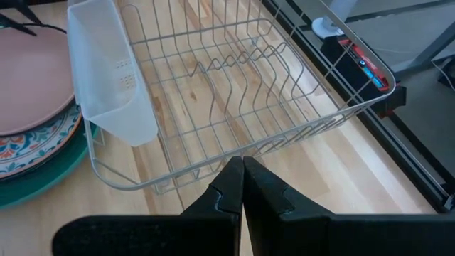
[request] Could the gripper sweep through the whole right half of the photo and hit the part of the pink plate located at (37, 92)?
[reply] No
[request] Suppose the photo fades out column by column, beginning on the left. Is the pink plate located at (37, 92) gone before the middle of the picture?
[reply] Yes
